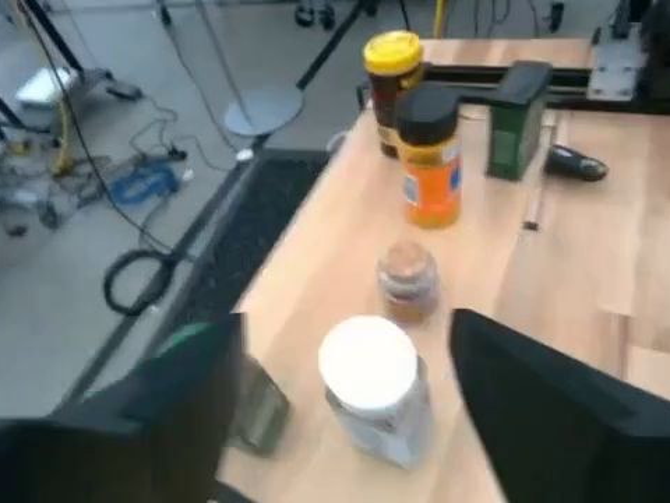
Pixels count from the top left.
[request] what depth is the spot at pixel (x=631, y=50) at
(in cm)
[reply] Approx. 67.6 cm
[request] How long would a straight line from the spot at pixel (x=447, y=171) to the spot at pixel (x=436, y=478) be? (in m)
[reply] Approx. 0.215 m
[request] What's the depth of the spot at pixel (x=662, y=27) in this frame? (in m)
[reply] Approx. 0.535 m
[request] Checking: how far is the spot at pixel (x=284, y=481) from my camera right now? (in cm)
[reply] Approx. 29.2 cm
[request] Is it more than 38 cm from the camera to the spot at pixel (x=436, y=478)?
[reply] No
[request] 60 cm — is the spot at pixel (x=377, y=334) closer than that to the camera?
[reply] Yes
